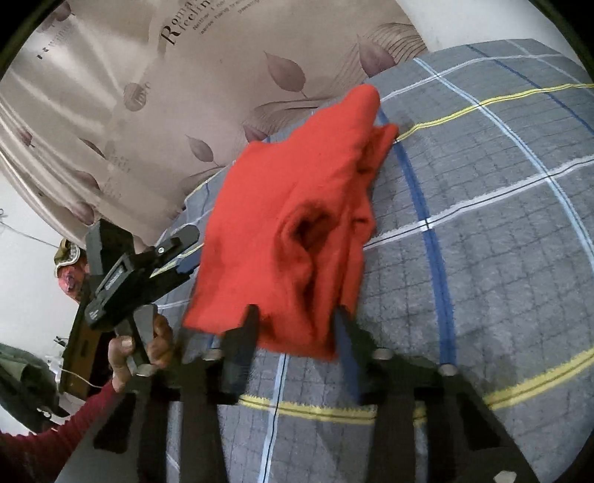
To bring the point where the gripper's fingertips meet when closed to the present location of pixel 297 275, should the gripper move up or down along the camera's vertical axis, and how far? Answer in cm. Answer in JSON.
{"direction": "up", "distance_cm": 2.4}

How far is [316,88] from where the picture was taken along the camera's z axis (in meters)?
0.32

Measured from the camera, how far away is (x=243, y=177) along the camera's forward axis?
0.23m

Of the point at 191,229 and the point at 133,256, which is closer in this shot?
the point at 133,256

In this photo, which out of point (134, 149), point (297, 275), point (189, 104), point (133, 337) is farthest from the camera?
point (134, 149)

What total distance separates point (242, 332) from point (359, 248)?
92 millimetres

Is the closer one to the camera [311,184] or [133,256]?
[311,184]

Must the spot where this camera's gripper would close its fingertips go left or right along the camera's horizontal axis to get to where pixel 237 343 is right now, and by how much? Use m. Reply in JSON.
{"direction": "left", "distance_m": 0.026}

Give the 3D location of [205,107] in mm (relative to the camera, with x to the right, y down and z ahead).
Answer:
(-184, -294, 370)

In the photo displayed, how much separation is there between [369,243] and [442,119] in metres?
0.15

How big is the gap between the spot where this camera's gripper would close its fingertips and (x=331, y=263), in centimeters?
3.5

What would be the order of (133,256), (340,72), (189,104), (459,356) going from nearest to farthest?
1. (459,356)
2. (133,256)
3. (340,72)
4. (189,104)

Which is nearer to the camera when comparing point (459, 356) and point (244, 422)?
point (459, 356)

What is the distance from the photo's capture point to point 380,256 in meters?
0.14

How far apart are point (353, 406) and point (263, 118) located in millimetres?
459

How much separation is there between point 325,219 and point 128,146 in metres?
0.60

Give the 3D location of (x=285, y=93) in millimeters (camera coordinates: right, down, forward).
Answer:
(-20, -280, 334)

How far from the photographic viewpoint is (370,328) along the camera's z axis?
4.77 inches

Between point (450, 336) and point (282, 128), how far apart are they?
432mm

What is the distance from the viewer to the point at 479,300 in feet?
0.28

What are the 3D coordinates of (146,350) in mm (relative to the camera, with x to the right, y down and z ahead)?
(-163, 106, 193)

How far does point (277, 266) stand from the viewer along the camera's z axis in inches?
4.95

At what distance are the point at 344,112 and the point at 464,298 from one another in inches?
6.56

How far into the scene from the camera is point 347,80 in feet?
0.98

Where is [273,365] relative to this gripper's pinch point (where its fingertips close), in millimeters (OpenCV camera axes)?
(-17, 43, 19)

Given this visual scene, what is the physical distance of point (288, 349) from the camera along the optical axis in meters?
0.12

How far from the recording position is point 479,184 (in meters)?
0.11
